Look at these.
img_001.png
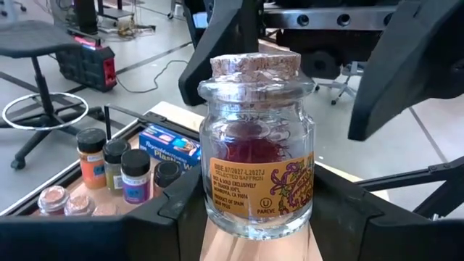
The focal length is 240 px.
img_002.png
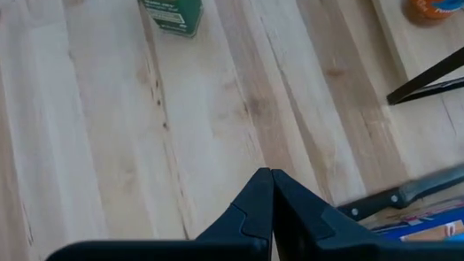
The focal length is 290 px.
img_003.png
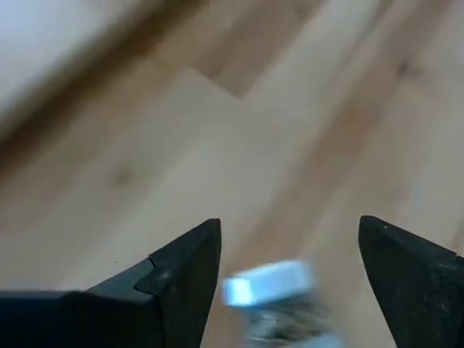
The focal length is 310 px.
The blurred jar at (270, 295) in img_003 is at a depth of 17.2 cm.
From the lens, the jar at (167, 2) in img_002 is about 26.4 cm away.
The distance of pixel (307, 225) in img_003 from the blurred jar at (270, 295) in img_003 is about 4.7 cm.
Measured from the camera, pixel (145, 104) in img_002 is 31.9 cm away.
